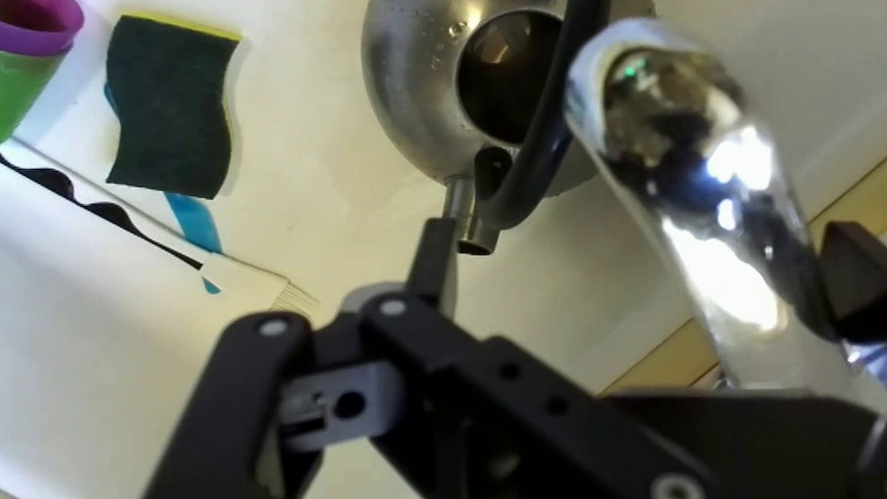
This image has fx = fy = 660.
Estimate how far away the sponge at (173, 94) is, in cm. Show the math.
Real size ≈ 11.5 cm
Edge pixels: (168, 193), (177, 24)
Size in the image = √((177 − 168)² + (193 − 24)²) = 169 px
Depth = focal length × real size / size in the image = 660 × 11.5 / 169 = 44.9 cm
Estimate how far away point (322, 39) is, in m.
0.459
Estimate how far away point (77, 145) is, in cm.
46.3
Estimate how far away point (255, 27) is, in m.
0.451
